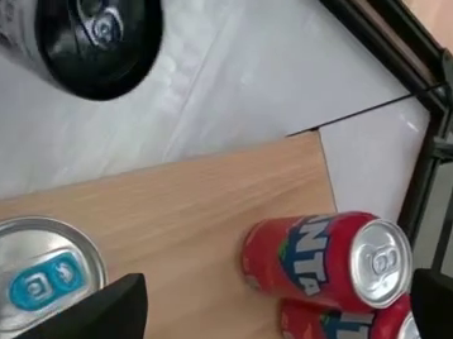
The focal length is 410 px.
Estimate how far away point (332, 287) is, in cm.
25.0
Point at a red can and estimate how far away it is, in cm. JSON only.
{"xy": [329, 259], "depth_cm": 24.7}
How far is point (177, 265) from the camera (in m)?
0.312
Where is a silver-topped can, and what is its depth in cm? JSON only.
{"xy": [28, 270], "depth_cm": 14.5}
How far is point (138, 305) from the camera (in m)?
0.093
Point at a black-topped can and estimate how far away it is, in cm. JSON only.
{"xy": [84, 42], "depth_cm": 15.3}
